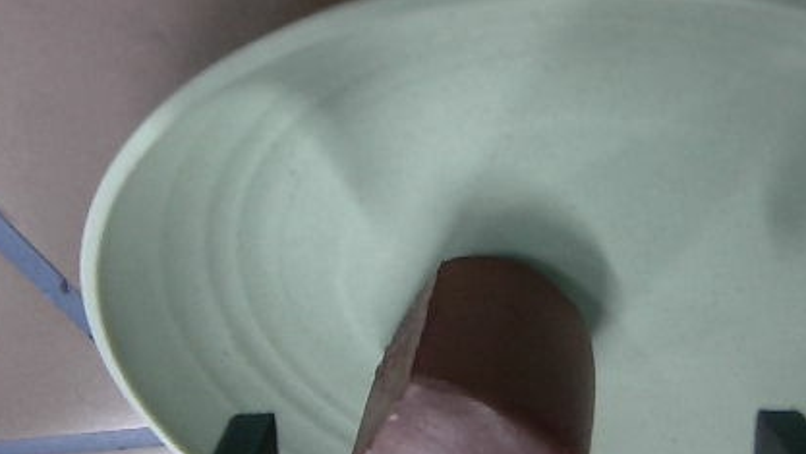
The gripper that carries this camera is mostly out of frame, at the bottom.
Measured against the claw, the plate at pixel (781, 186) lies right.
